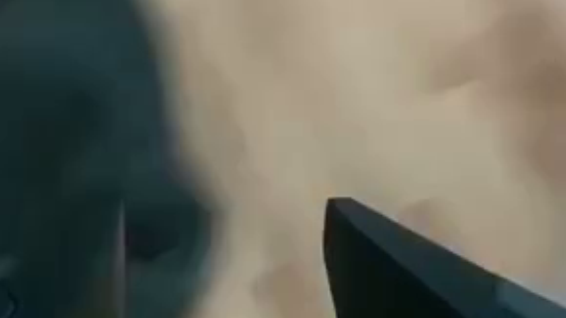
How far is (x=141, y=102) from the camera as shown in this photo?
0.338m

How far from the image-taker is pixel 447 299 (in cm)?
7.4

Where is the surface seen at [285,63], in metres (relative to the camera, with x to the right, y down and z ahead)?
(0.000, -0.053, 0.355)

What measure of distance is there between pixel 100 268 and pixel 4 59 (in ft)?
0.922

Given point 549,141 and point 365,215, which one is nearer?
point 365,215

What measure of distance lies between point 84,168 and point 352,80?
15.0 centimetres

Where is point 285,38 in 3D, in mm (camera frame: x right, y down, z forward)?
(0, -67, 356)

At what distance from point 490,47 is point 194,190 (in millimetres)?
171

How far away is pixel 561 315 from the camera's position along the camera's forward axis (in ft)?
0.239

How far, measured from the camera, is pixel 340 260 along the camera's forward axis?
0.101m

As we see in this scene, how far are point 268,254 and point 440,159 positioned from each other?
3.98 inches

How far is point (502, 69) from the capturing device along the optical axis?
0.344 metres

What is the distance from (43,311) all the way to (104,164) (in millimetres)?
265

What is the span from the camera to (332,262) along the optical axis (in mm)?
105

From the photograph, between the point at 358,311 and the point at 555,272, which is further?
the point at 555,272

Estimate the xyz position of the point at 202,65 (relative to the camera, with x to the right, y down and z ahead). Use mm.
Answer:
(-47, -54, 360)

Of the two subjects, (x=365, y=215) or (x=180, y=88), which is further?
(x=180, y=88)

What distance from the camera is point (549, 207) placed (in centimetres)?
33.4

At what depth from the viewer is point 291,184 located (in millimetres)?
347

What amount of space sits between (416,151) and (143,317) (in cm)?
16.4

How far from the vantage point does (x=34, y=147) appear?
1.040 ft
